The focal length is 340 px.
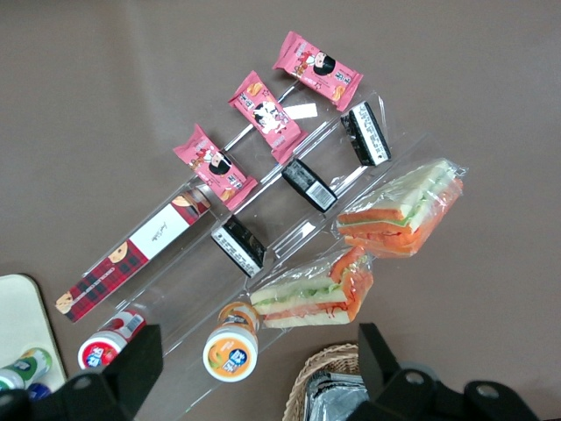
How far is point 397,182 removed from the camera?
36.2 centimetres

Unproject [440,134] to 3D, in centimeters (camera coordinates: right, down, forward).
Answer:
(25.1, -12.3, 53.9)

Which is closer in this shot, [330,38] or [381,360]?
[381,360]

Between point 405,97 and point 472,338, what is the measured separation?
427 millimetres

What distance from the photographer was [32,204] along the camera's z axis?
0.553 metres

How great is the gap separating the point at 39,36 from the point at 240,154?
1.180 ft

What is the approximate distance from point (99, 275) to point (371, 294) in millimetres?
419

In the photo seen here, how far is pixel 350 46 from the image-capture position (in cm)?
52.2

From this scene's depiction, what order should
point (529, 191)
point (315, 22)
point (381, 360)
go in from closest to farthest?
point (381, 360) → point (315, 22) → point (529, 191)

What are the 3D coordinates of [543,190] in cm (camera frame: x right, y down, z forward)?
(42.6, -3.3, 55.1)

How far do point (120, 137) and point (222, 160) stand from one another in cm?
19.0

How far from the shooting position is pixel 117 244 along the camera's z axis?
1.842 ft

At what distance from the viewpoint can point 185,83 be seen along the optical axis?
0.529 metres

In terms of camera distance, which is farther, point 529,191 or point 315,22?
point 529,191

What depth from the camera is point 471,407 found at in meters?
0.087

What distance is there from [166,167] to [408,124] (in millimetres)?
393

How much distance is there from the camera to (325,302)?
32.2 cm

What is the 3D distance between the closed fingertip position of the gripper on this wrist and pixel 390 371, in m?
0.067

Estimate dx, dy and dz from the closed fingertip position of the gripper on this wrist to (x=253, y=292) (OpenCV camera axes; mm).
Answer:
(-31, 55, 295)

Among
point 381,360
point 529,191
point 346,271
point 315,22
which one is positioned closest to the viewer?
point 381,360

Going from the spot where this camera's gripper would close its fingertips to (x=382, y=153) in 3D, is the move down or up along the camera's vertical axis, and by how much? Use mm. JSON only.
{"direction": "up", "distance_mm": 123}

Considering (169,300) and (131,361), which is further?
(169,300)

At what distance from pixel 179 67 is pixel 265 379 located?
0.543 metres

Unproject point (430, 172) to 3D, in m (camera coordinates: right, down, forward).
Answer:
(0.156, -0.041, 0.358)

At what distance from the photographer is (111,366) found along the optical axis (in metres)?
0.108

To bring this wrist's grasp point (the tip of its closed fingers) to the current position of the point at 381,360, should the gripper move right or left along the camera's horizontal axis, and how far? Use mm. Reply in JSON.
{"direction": "right", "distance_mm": 41}

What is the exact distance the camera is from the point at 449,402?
92mm
